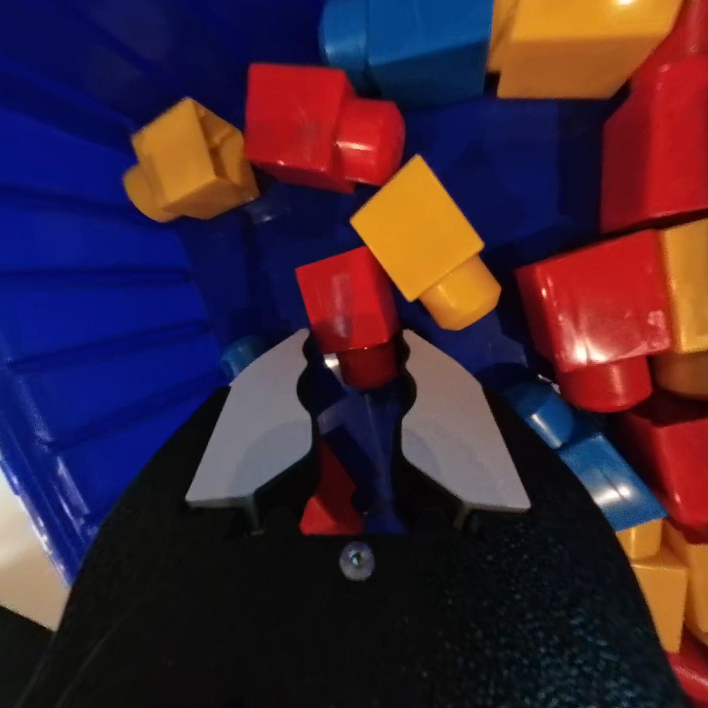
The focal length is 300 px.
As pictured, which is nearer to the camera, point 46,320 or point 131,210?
point 46,320

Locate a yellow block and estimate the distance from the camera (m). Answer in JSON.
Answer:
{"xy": [421, 241], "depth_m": 0.106}

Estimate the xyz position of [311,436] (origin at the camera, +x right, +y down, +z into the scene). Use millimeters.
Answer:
(-11, 21, 77)

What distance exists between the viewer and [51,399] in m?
0.115

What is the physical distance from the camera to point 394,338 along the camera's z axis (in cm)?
13.1

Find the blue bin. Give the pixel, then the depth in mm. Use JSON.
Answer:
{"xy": [96, 314], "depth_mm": 132}

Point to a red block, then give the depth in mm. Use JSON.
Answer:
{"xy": [346, 297], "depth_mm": 117}

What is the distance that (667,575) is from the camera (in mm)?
109

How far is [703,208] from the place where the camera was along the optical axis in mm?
82

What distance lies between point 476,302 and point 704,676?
0.175 metres

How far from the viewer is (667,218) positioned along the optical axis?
0.087m

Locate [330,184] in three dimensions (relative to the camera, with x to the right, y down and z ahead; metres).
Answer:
(-0.010, -0.073, 0.127)

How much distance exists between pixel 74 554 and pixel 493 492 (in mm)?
158

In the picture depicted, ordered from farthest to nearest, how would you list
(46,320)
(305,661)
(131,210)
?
(131,210)
(46,320)
(305,661)

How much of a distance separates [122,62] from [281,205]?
0.236ft

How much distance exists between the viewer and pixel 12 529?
40.7 centimetres

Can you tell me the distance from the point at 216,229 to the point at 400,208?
0.115 meters

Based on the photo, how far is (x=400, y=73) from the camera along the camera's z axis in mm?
102

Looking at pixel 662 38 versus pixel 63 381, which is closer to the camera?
pixel 662 38

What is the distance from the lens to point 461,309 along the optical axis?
11.0 cm
